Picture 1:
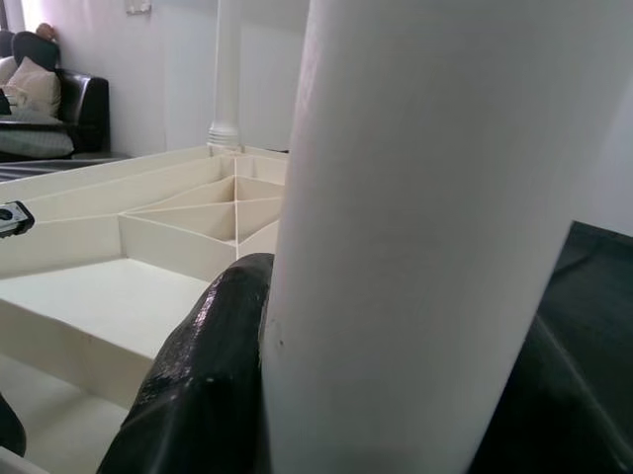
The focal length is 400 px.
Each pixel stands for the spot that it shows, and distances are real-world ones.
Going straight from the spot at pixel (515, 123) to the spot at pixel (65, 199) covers 35 centimeters.
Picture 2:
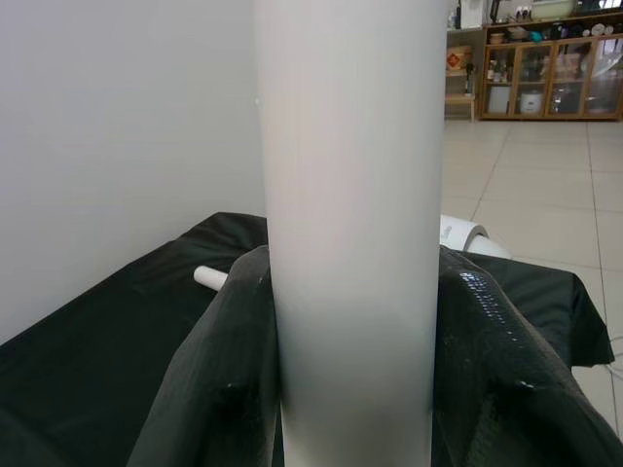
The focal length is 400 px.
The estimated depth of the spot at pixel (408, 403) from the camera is 7 centimeters.
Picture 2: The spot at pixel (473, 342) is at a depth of 6 centimeters.
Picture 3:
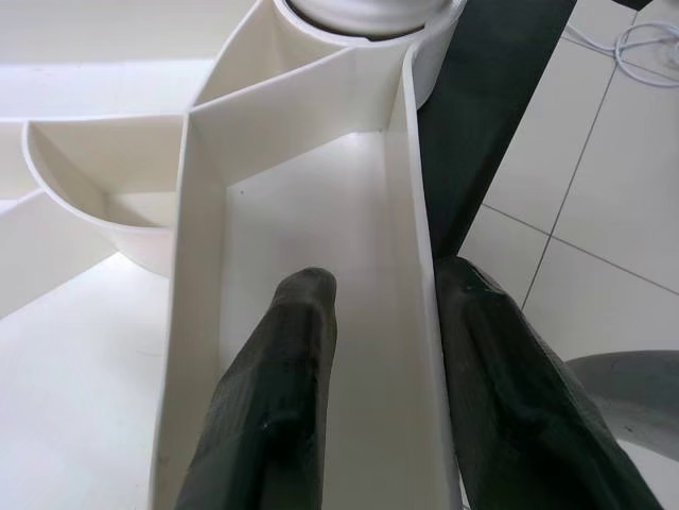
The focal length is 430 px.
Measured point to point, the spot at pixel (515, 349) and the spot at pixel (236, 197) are 13 centimeters apart.
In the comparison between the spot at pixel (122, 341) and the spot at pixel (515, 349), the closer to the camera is the spot at pixel (515, 349).
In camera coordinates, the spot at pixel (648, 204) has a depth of 92 centimeters.
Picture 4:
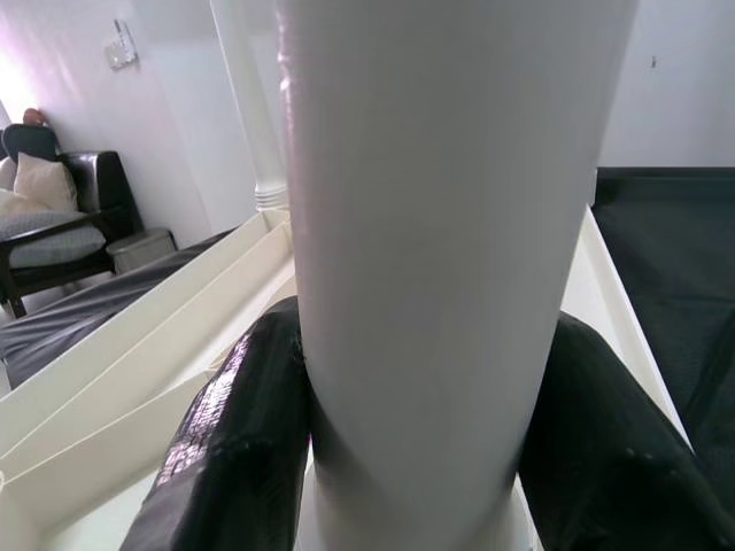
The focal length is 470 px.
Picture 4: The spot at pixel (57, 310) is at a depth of 50 centimeters.
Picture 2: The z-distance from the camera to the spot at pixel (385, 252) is 6 centimeters.
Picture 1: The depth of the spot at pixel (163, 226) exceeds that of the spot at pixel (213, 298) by 24 centimeters.
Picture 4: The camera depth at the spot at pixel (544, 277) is 6 centimeters.
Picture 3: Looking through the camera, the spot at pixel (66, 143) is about 16 centimeters away.
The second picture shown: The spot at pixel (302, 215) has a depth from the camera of 6 centimeters.
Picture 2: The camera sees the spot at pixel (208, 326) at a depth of 6 centimeters.
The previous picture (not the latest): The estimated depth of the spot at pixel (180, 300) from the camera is 12 centimeters.
